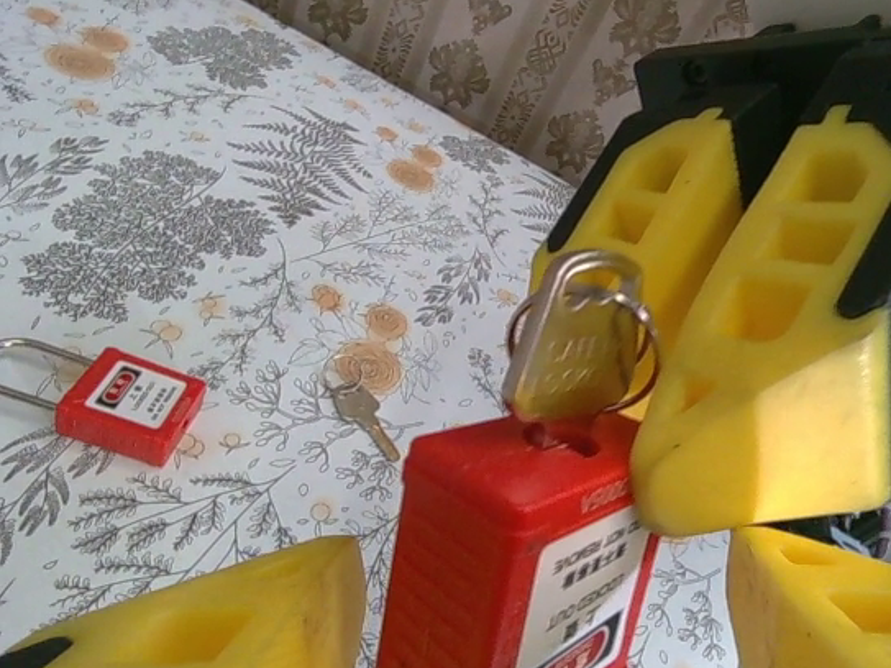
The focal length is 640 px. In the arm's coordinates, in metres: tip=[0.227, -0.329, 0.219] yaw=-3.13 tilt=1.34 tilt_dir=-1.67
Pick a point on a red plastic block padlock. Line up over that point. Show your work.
Red plastic block padlock: pixel (507, 608)
Where the gripper would land: (541, 563)
Offset right in the image ≈ -0.011 m
Offset up in the image ≈ -0.015 m
Image right, in the arm's axes = (cos(yaw), sin(yaw)) = (cos(-3.13), sin(-3.13)) = (-1.000, -0.012)
Image up, in the arm's axes = (-sin(yaw), cos(yaw)) = (0.012, -1.000)
Move = offset right * image right + offset up * image up = -0.011 * (-1.000, -0.012) + (-0.015) * (0.012, -1.000) = (0.011, 0.015) m
Target = tip + move = (0.227, -0.329) + (0.011, 0.015) = (0.238, -0.314) m
Length of the move = sqrt(0.011^2 + 0.015^2) = 0.019 m
Lined up before the move (within 0.02 m)? 0.019 < 0.02, so yes
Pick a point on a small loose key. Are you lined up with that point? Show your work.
Small loose key: pixel (363, 414)
Where the gripper would land: (541, 563)
Offset right in the image ≈ -0.011 m
Offset up in the image ≈ 0.185 m
Image right, in the arm's axes = (cos(yaw), sin(yaw)) = (cos(-3.13), sin(-3.13)) = (-1.000, -0.012)
Image up, in the arm's axes = (-sin(yaw), cos(yaw)) = (0.012, -1.000)
Move = offset right * image right + offset up * image up = -0.011 * (-1.000, -0.012) + 0.185 * (0.012, -1.000) = (0.013, -0.185) m
Target = tip + move = (0.227, -0.329) + (0.013, -0.185) = (0.240, -0.514) m
Length of the move = sqrt(0.013^2 + (-0.185)^2) = 0.185 m
Lined up (within 0.02 m)? 0.185 >= 0.02, so no
